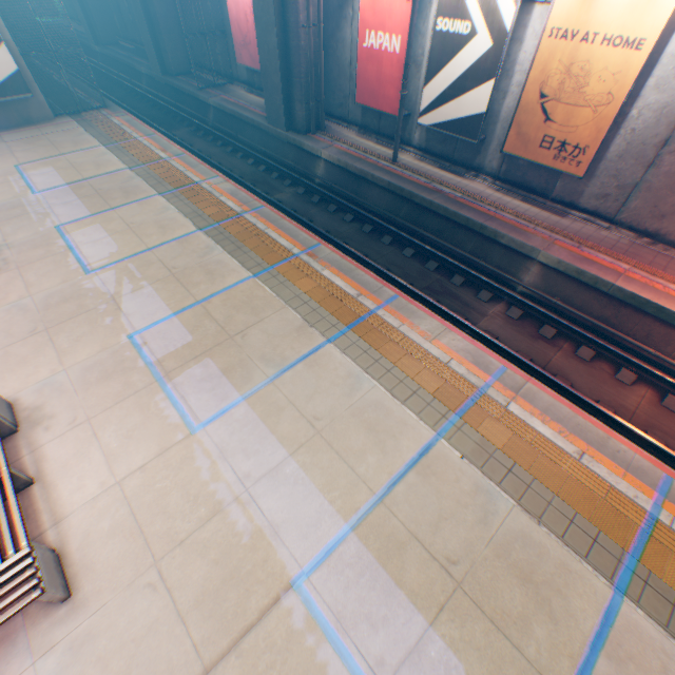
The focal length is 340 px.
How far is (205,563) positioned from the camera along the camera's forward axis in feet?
15.7

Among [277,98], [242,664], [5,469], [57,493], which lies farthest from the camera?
[277,98]

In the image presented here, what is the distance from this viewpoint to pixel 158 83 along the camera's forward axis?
23.7 m

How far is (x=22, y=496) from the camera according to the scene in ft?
17.5

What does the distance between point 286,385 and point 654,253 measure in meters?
11.3

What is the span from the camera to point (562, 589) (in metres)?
4.63

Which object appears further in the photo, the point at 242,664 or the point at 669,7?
the point at 669,7

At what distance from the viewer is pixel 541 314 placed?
379 inches

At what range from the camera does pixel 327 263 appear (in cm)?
945

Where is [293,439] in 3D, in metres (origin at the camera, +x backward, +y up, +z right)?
(-6.00, -1.81, -0.78)

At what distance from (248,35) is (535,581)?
24178 millimetres

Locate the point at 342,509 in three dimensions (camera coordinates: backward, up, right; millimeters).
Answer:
(-5254, -2684, 74)

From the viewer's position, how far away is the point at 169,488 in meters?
5.44

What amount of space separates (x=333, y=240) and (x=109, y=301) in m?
6.99

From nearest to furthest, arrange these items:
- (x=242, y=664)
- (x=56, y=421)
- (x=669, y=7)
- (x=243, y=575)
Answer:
(x=242, y=664) → (x=243, y=575) → (x=56, y=421) → (x=669, y=7)

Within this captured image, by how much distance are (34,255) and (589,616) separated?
46.5 feet

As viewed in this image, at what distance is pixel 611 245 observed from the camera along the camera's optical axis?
33.3 feet

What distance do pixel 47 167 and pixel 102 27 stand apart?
26047 millimetres

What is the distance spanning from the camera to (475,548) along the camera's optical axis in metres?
4.93

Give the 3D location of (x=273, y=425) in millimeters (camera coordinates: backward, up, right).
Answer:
(-6176, -1611, -1168)

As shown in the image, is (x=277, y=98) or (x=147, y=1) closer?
(x=277, y=98)

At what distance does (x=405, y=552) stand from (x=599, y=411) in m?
5.74

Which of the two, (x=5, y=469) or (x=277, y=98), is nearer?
(x=5, y=469)
